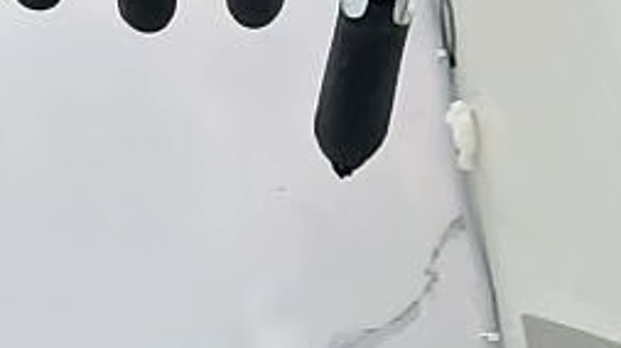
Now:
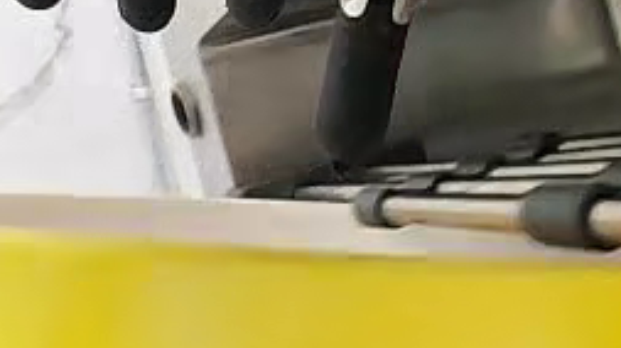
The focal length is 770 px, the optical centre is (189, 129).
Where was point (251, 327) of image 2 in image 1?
out of view
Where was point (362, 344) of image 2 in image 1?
out of view
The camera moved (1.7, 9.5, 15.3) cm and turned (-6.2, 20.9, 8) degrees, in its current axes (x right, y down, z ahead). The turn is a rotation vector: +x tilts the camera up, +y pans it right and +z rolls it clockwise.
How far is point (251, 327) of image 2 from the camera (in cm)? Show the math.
Same point in image 1: out of view, so can't triangulate
Depth ≈ 10.2 cm
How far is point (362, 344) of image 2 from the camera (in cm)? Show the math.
Same point in image 1: out of view, so can't triangulate
Depth ≈ 10.1 cm
